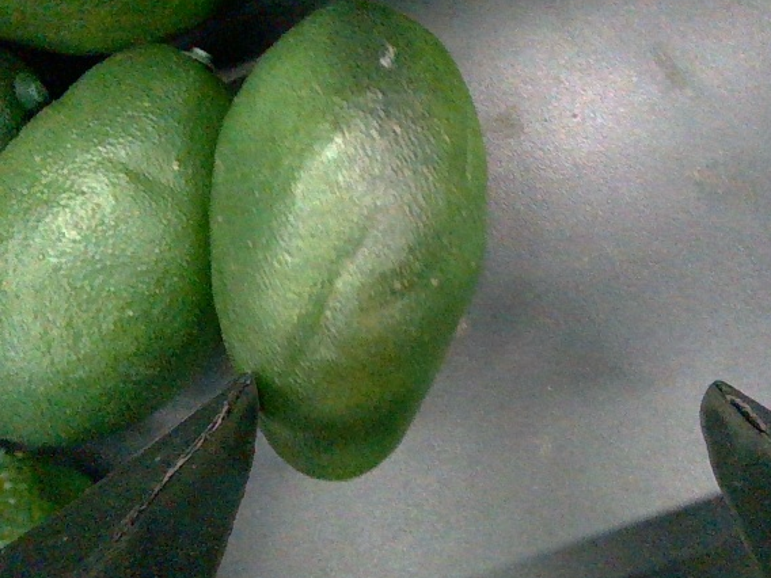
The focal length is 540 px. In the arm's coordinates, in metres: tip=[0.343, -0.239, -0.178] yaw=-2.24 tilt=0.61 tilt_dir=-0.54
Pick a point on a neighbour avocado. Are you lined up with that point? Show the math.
Neighbour avocado: at (95, 244)
Going straight down, the gripper lands at: (479, 371)
Offset right in the picture: about -0.071 m
Offset up in the picture: about 0.027 m
Picture right, in the arm's axes = (cos(yaw), sin(yaw)) = (cos(-2.24), sin(-2.24)) = (-0.620, -0.784)
Picture up, in the arm's axes = (-sin(yaw), cos(yaw)) = (0.784, -0.620)
Move = offset right * picture right + offset up * picture up = -0.071 * (-0.620, -0.784) + 0.027 * (0.784, -0.620) = (0.065, 0.039) m
New position = tip + move = (0.343, -0.239) + (0.065, 0.039) = (0.408, -0.200) m
Length of the move = sqrt(0.065^2 + 0.039^2) = 0.076 m
Lined up (within 0.02 m)? 0.076 >= 0.02, so no
